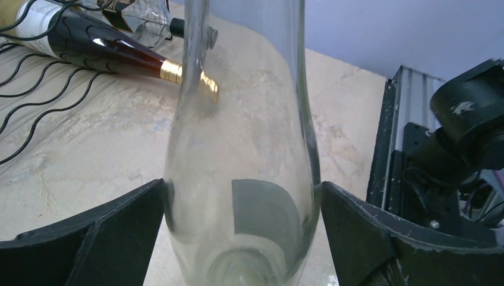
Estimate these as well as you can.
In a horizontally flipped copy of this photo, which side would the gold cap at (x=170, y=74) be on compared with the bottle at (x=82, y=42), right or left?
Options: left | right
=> left
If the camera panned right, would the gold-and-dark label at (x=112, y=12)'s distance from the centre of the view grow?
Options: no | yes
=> yes
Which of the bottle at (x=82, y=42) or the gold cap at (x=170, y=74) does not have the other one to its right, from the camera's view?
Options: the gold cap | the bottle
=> the gold cap
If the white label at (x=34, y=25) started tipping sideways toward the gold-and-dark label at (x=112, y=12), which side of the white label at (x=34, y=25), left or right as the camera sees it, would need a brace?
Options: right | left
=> right
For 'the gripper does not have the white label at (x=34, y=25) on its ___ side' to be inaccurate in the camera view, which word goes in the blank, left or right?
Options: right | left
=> left
